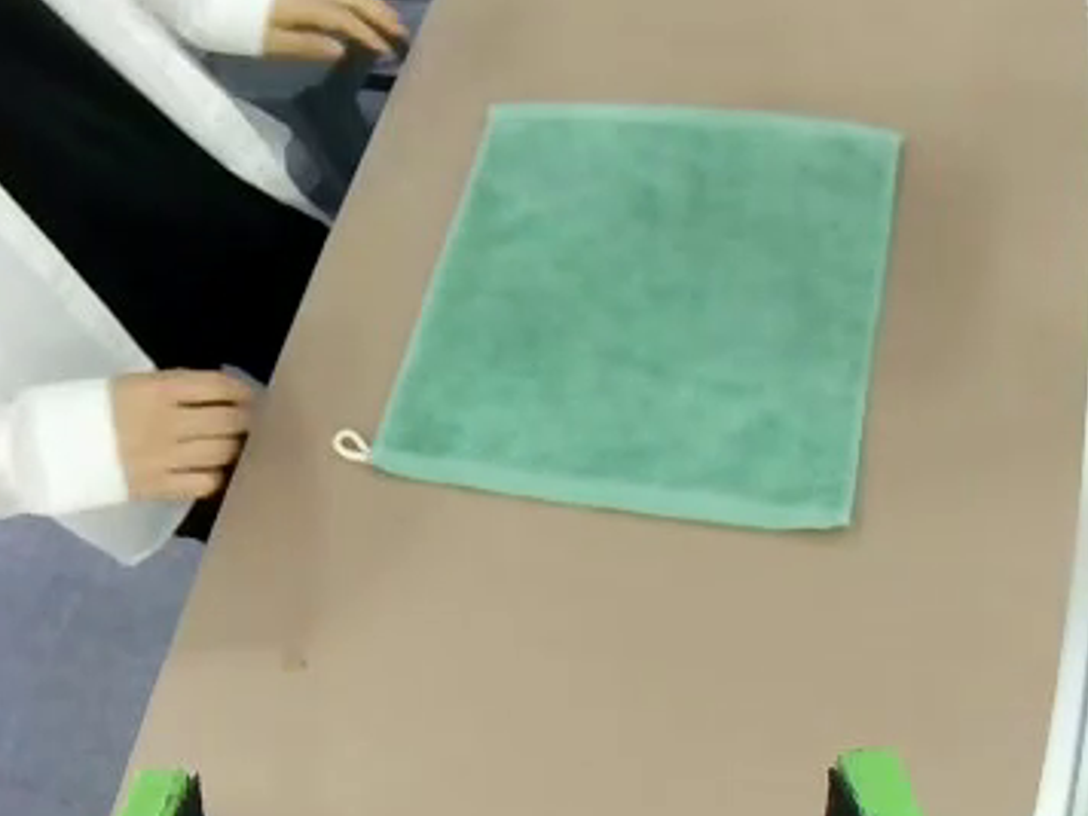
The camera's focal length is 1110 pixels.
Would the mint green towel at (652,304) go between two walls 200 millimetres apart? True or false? false
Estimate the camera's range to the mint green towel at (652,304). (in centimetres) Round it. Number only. 80
